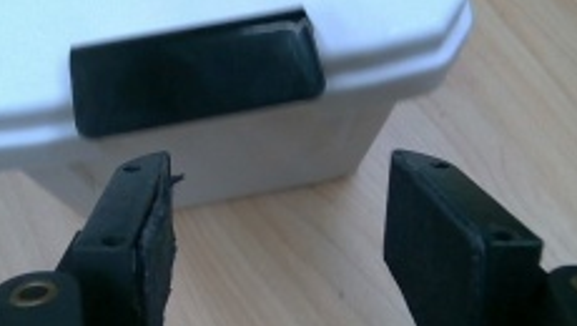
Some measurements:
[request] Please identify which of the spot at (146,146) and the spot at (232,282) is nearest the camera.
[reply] the spot at (146,146)
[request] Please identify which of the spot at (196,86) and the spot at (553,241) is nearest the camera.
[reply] the spot at (196,86)
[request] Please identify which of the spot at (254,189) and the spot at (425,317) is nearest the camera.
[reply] the spot at (425,317)
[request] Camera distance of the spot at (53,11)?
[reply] 15.5 cm
